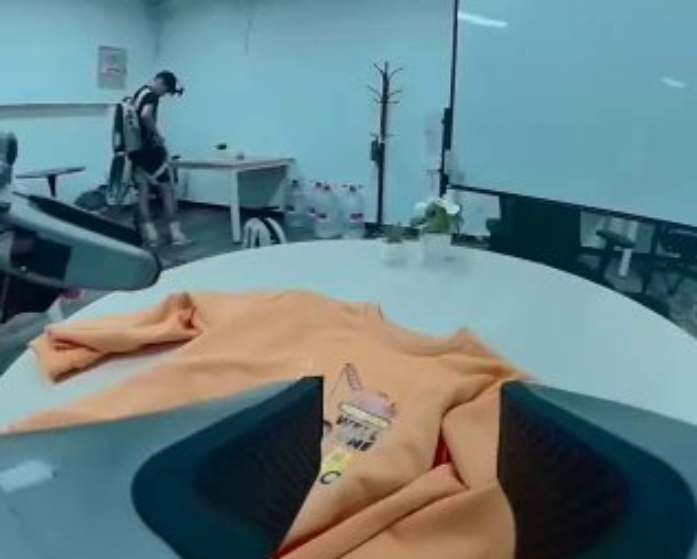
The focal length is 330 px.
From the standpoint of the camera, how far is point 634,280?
6.822 feet

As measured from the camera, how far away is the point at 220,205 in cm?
433.2

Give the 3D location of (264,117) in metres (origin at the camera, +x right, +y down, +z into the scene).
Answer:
(-1.004, -1.795, 3.526)

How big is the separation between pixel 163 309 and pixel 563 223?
1643mm

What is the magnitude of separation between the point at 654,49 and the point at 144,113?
335.7 centimetres

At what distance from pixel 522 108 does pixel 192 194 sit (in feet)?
14.844

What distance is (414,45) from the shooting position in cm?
259.8

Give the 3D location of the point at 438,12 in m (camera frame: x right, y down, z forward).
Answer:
(0.757, -2.469, 2.399)

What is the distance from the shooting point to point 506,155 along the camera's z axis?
1035 mm

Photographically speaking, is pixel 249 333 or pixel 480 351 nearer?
pixel 480 351

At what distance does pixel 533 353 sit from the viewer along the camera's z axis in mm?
409

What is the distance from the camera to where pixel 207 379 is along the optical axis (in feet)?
1.202

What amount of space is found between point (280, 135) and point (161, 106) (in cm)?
215.3

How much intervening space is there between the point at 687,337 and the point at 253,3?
15.265 ft

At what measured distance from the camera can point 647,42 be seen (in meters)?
0.556

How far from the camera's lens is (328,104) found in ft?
10.343

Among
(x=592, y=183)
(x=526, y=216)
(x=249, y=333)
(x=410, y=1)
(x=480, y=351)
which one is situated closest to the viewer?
(x=480, y=351)

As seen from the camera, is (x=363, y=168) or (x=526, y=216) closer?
(x=526, y=216)

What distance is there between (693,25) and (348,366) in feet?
3.949

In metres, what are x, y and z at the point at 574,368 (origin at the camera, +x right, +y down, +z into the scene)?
(0.284, 0.126, 0.368)

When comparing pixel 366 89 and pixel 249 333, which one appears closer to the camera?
pixel 249 333

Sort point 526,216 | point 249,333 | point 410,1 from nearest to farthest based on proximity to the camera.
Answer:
point 249,333, point 526,216, point 410,1

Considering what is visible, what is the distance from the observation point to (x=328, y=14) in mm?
2832
